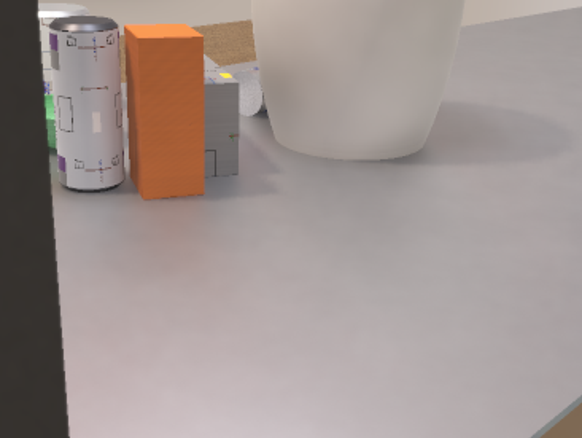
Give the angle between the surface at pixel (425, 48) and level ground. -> Approximately 84 deg.
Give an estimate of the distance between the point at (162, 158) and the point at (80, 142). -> Approximately 66 millimeters.
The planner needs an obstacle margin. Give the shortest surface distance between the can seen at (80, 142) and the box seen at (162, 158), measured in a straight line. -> Approximately 6 millimeters.
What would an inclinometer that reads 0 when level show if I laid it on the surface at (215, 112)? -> Approximately 90 deg.
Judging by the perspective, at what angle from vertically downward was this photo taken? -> Approximately 69 deg.
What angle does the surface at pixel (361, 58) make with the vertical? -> Approximately 7 deg.
